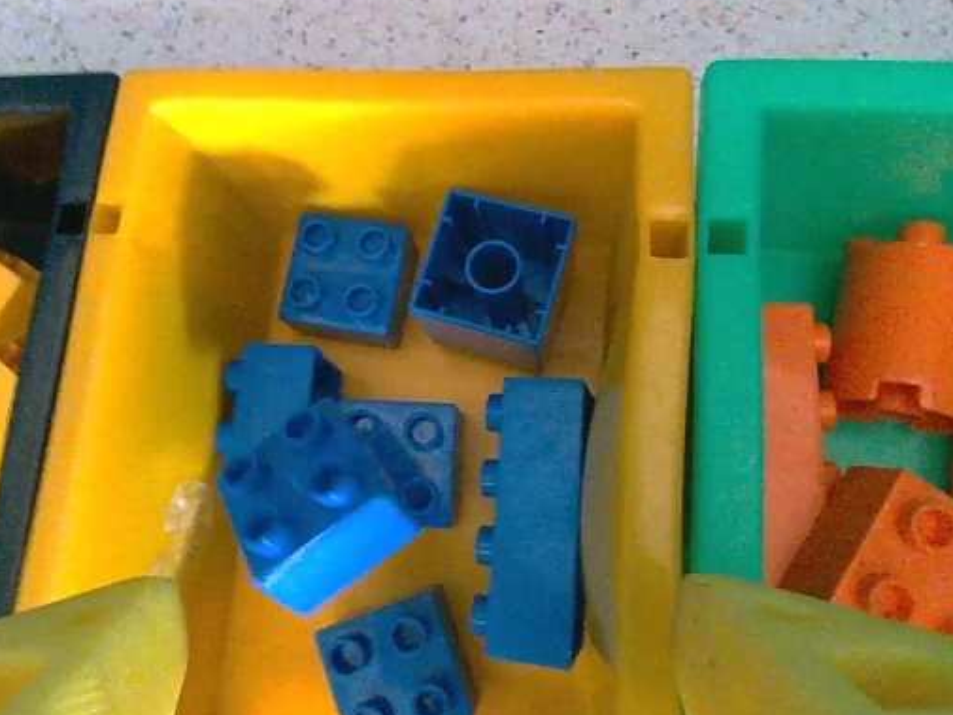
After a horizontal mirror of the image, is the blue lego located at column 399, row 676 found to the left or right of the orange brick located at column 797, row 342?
Right.
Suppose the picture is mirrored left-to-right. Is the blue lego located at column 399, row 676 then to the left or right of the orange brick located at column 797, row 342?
Right.
